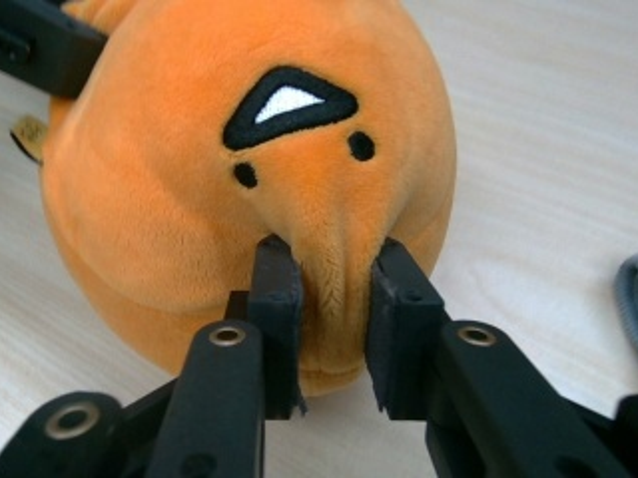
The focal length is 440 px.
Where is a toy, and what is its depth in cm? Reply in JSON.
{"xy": [256, 124], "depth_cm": 7.7}
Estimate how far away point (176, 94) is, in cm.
8.2
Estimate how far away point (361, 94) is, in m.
0.078
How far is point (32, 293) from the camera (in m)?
0.175
